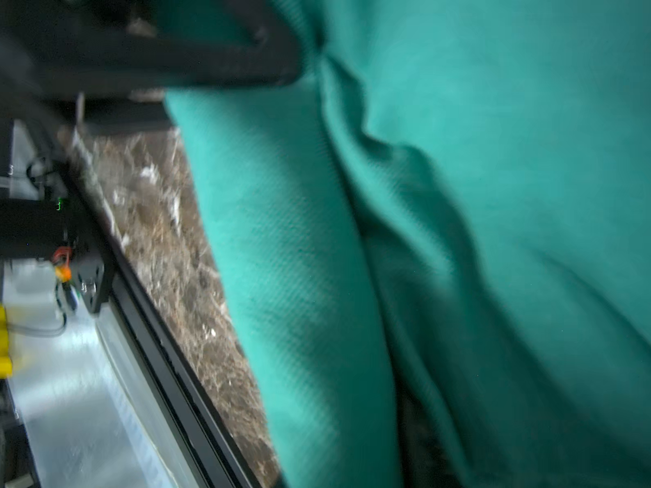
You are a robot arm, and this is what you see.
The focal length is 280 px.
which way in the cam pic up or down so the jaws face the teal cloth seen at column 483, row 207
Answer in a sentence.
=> To face the teal cloth seen at column 483, row 207 head-on, the arm should shift in its camera frame up.
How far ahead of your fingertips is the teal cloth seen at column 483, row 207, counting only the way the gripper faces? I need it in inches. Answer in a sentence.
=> To be level with the teal cloth seen at column 483, row 207, the gripper must still advance 0.6 inches.
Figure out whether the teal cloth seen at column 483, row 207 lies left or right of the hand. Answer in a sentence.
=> The teal cloth seen at column 483, row 207 is positioned to the gripper's right.
